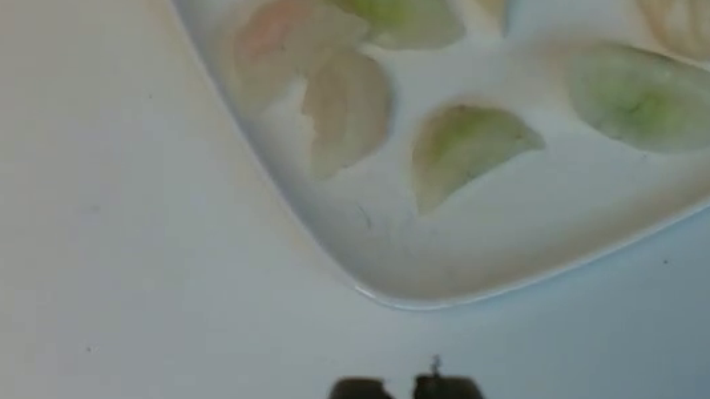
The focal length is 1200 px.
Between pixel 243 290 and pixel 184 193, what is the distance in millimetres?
37

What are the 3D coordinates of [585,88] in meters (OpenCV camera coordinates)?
(0.076, -0.037, 0.394)

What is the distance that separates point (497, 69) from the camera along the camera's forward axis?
40.8 cm

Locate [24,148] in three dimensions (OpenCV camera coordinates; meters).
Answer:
(-0.106, -0.017, 0.388)

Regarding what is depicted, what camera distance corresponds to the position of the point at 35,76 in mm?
395

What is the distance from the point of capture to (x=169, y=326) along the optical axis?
375mm

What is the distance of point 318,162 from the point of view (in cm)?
38.5

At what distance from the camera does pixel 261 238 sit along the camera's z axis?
1.266ft

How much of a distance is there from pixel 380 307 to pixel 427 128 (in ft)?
0.203

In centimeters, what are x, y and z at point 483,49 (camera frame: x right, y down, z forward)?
(4.4, -5.1, 41.0)

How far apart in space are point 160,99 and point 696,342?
0.193 m

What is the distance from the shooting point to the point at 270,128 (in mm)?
388

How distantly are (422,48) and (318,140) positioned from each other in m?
0.052

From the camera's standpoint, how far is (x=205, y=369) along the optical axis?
372 mm

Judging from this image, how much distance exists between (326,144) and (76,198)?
0.266 ft

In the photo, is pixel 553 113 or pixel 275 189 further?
pixel 553 113

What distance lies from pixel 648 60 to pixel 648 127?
0.073 ft

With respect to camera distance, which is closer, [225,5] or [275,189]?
[275,189]

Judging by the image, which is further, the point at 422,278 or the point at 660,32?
the point at 660,32

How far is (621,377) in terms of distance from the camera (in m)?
0.384

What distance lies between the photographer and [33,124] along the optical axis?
0.390 m
